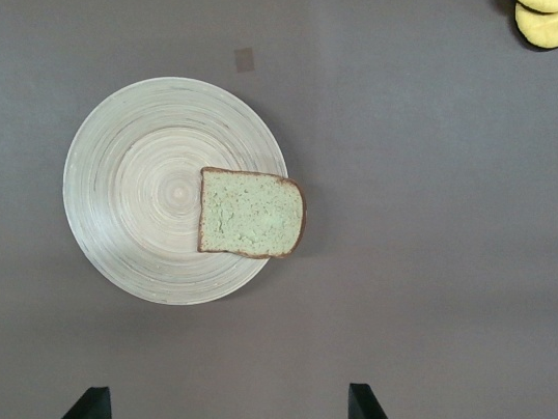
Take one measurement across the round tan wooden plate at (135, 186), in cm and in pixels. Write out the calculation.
Real size ≈ 30.0 cm
Edge pixels: (145, 299), (197, 80)
Size in pixels = √((197 - 145)² + (299 - 80)²) = 225 px
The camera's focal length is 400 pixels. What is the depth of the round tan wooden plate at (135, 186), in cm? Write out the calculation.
Distance from the camera = focal length · real size / size in pixels = 400 · 30.0 / 225 = 53.3 cm
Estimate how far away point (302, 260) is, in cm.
58.2
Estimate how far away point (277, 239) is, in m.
0.514
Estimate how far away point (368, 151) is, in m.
0.551
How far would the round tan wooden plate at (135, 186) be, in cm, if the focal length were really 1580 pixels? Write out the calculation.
Distance from the camera = focal length · real size / size in pixels = 1580 · 30.0 / 225 = 210.7 cm
